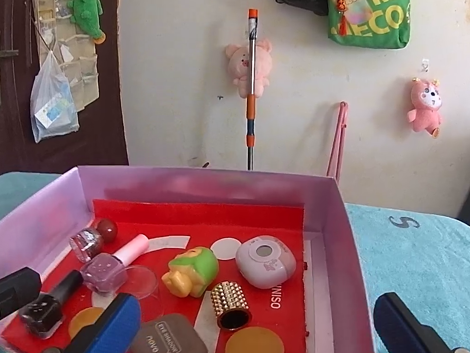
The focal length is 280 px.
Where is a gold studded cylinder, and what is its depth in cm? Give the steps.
Pixel: (228, 298)
Edge pixels: (215, 310), (246, 300)
Apparent size = √((246 − 215)² + (310 − 300)²) = 33 px
Physical size ≈ 2.3 cm
Depth = focal length × physical size / apparent size = 280 × 2.3 / 33 = 19.5 cm
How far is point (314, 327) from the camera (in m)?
0.199
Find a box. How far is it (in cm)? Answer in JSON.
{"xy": [33, 236], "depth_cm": 23.6}
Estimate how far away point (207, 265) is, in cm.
21.8
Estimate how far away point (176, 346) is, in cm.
16.3
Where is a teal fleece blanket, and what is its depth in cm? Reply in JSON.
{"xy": [441, 267], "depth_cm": 25.4}
